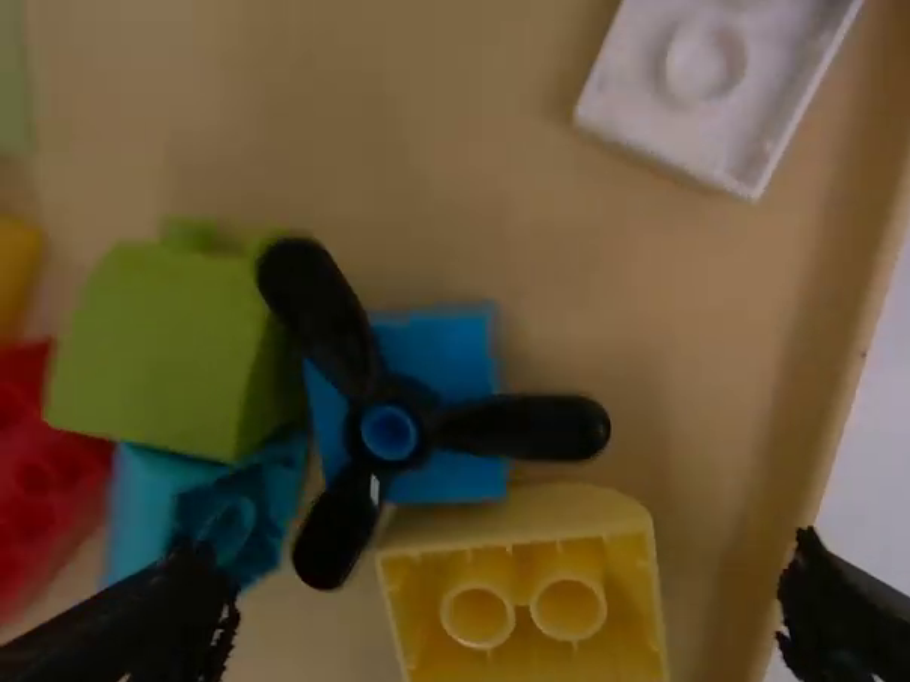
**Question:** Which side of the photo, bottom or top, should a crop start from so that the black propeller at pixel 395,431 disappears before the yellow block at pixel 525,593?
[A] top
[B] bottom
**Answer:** A

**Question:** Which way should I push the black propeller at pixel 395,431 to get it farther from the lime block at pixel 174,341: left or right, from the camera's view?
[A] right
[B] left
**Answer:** A

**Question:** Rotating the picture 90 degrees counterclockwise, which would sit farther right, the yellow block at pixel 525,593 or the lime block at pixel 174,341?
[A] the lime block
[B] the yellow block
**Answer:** B

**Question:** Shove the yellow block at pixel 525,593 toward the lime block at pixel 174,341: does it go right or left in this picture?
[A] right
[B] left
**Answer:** B

